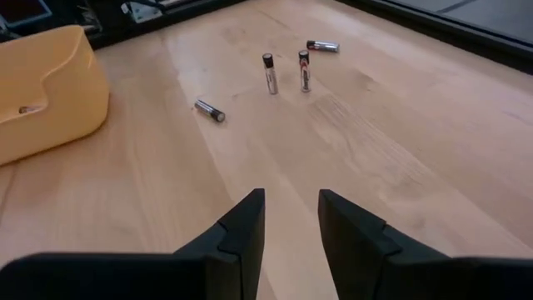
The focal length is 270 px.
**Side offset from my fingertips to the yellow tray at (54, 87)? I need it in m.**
0.209 m to the left

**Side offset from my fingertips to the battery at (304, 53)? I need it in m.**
0.024 m to the right

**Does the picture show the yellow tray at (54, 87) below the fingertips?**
no

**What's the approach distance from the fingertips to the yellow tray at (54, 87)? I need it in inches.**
around 6.1 in

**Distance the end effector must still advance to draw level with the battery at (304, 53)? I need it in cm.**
around 18.1 cm

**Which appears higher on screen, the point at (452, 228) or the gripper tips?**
the gripper tips

